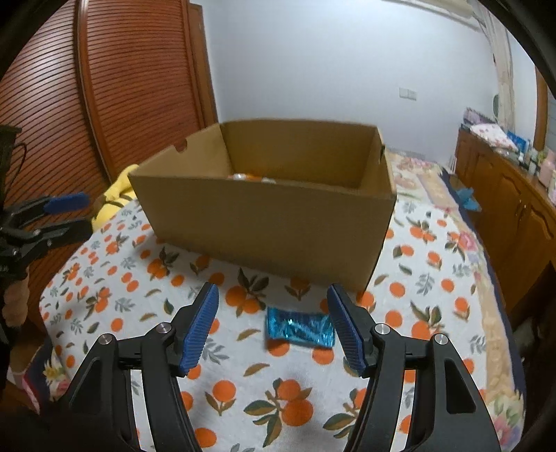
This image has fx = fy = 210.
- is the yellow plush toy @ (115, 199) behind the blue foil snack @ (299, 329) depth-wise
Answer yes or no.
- Yes
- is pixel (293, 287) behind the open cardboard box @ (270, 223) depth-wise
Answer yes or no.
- Yes
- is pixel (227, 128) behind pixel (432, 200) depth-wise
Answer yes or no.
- No
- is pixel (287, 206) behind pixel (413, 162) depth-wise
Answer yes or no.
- No
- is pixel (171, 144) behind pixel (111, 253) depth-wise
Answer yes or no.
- Yes
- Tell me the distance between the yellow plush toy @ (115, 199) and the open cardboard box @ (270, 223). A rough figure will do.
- About 66 cm
